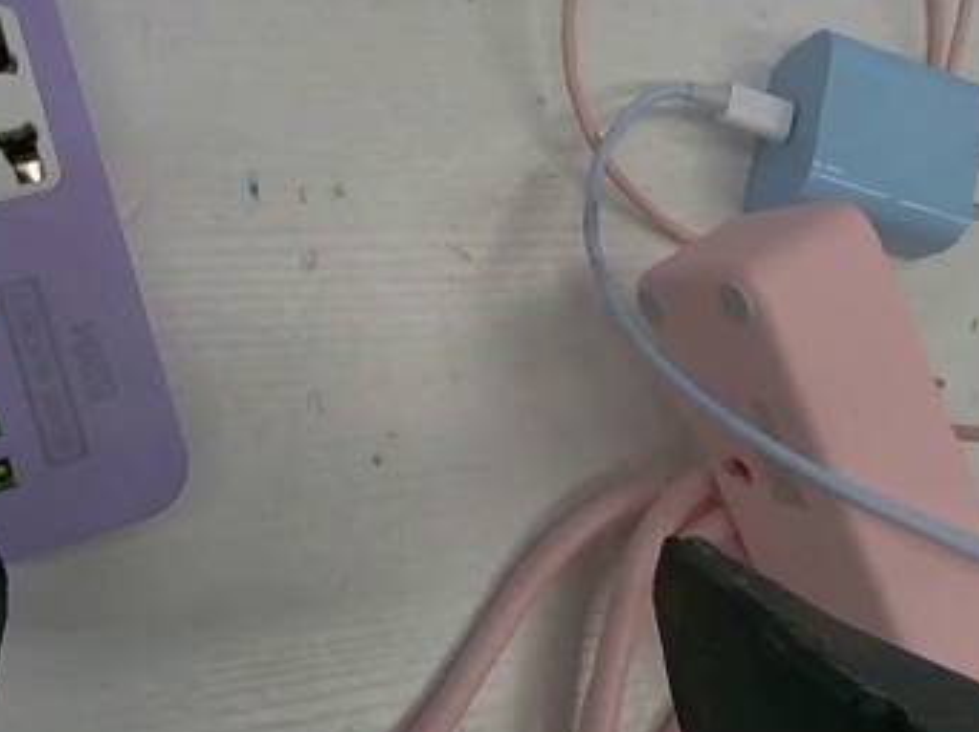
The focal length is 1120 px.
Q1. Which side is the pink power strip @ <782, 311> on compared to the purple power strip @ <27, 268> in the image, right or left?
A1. right

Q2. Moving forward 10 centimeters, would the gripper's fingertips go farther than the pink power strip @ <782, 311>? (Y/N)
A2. Y

